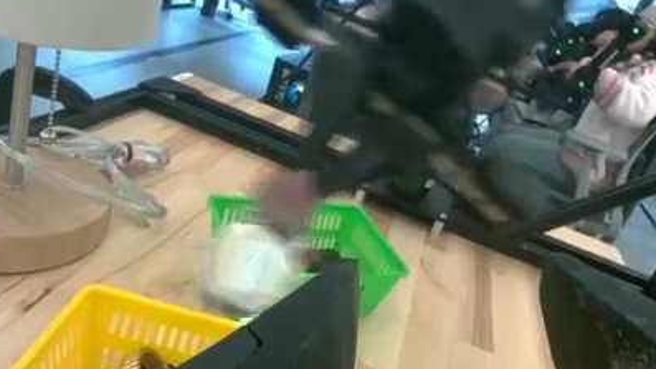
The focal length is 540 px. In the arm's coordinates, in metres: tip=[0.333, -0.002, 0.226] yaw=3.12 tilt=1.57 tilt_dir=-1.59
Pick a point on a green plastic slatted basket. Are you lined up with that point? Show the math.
Green plastic slatted basket: pixel (344, 230)
Spot straight below the gripper: below the picture
Offset right in the picture ≈ -0.010 m
Offset up in the picture ≈ 0.395 m
Picture right, in the arm's axes = (cos(yaw), sin(yaw)) = (cos(3.12), sin(3.12)) = (-1.000, 0.022)
Picture up, in the arm's axes = (-sin(yaw), cos(yaw)) = (-0.022, -1.000)
Move = offset right × picture right + offset up × picture up = -0.010 × (-1.000, 0.022) + 0.395 × (-0.022, -1.000) = (0.001, -0.395) m
New position = tip + move = (0.333, -0.002) + (0.001, -0.395) = (0.334, -0.397) m
Distance to move = √(0.001² + (-0.395)²) = 0.395 m
Lined up (within 0.02 m)? 0.395 ≥ 0.02, so no
